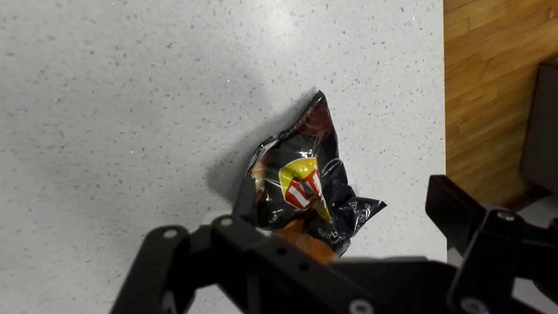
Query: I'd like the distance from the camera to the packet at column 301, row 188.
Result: Roughly 0.274 metres
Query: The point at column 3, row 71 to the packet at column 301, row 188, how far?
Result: Roughly 0.217 metres
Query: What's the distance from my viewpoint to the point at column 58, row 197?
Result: Roughly 0.241 metres
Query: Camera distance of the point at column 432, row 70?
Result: Roughly 0.311 metres
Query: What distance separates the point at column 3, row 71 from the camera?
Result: Roughly 0.196 metres
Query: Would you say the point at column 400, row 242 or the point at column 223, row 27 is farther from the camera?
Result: The point at column 400, row 242
